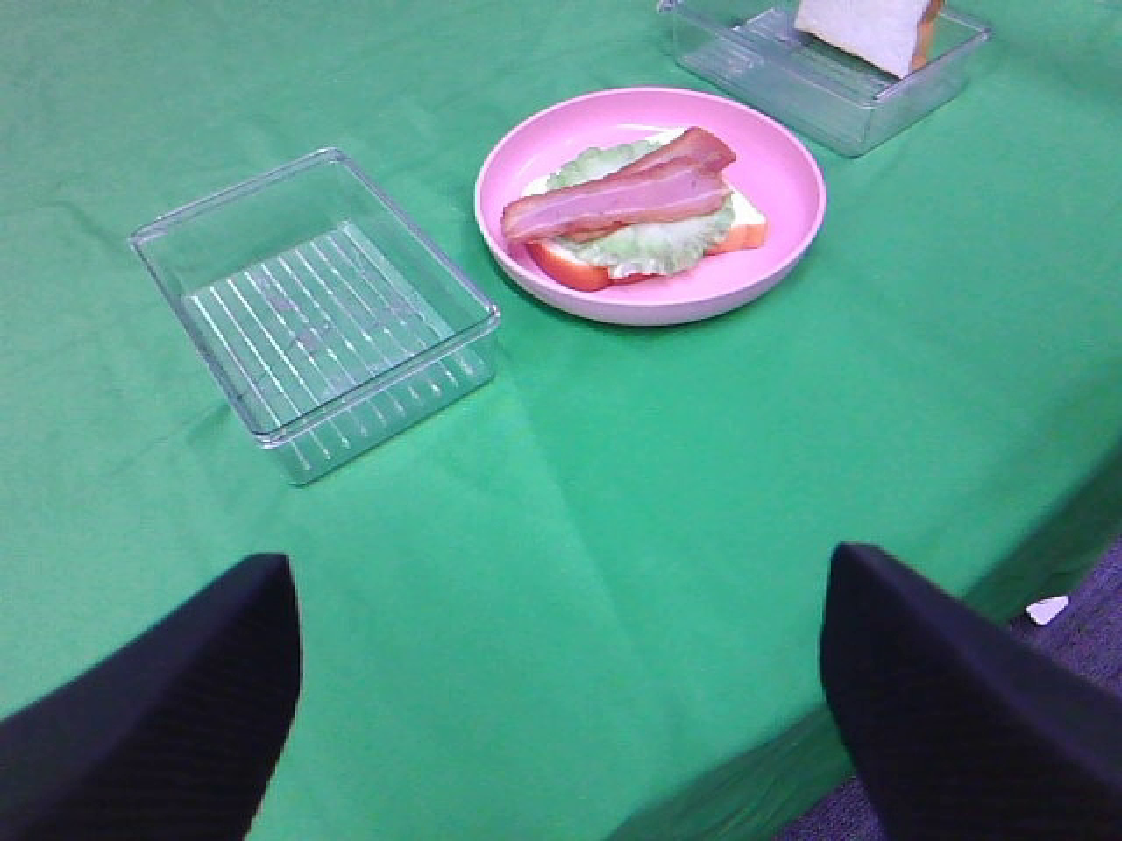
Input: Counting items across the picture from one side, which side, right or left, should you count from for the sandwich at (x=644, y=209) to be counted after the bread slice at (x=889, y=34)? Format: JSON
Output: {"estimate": "right"}
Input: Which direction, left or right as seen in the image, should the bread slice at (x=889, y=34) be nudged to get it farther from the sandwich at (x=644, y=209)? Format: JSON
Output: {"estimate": "right"}
